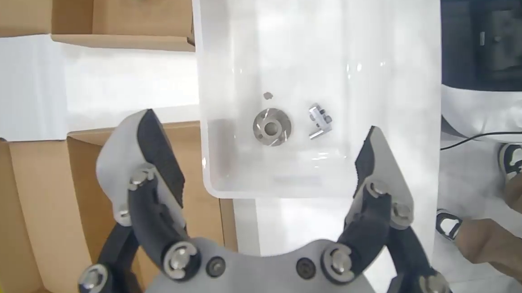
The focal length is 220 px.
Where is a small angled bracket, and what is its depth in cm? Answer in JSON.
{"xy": [320, 120], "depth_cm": 30.4}
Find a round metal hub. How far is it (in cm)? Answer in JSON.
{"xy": [272, 127], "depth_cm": 30.6}
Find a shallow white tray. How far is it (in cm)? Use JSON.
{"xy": [197, 14], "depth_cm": 22.7}
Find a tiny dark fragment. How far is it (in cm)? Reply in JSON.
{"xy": [267, 96], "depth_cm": 31.4}
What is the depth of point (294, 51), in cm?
30.4
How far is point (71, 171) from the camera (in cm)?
29.7
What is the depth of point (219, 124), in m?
0.28
